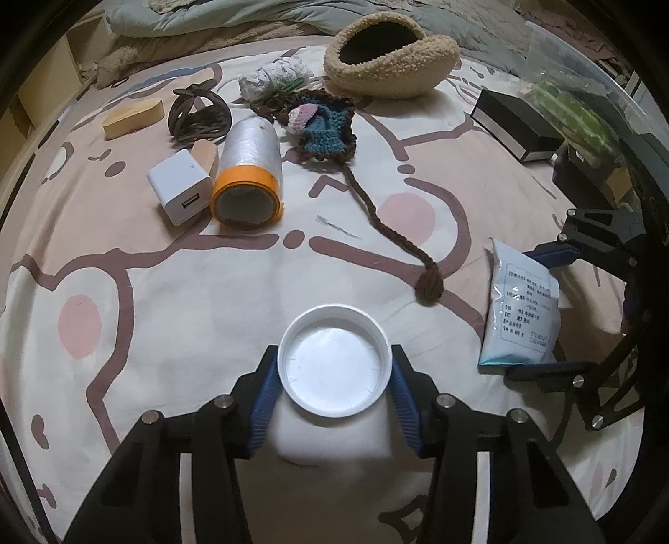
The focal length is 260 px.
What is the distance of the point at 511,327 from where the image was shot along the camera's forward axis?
123 mm

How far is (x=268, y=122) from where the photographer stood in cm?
15.9

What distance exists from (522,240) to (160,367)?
25.9cm

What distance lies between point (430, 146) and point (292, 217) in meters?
0.148

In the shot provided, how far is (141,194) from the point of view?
0.153m

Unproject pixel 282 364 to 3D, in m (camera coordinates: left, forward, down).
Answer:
(0.022, 0.108, 0.034)

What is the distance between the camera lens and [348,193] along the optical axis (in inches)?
6.65

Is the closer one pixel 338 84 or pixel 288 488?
pixel 288 488

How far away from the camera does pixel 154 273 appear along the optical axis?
12.8 cm

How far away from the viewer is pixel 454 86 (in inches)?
10.57

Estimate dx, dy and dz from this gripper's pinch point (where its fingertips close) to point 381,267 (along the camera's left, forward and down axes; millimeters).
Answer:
(-28, 13, -46)

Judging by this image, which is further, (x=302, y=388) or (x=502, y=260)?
(x=502, y=260)

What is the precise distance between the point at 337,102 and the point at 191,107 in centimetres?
12.7

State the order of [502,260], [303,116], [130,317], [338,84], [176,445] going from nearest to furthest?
[176,445] → [130,317] → [502,260] → [303,116] → [338,84]

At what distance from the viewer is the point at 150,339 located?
0.112 metres

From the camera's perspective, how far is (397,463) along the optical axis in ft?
0.321

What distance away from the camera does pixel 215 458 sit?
52 mm

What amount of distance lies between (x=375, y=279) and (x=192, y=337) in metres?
0.103

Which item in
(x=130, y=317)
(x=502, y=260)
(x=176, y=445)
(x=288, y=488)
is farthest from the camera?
(x=502, y=260)

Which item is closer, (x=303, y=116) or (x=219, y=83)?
(x=303, y=116)

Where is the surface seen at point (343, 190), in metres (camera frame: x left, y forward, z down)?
(-0.008, 0.170, -0.067)

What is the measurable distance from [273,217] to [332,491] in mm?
153

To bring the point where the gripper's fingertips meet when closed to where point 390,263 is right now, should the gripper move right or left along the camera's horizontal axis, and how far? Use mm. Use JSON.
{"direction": "right", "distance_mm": 34}

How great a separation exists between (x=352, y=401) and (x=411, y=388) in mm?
31

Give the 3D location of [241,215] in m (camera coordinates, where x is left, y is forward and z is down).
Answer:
(0.055, 0.145, -0.043)

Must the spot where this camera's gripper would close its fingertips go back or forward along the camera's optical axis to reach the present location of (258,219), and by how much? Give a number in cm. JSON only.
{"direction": "forward", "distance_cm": 1.9}

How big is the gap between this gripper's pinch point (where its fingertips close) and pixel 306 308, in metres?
0.027
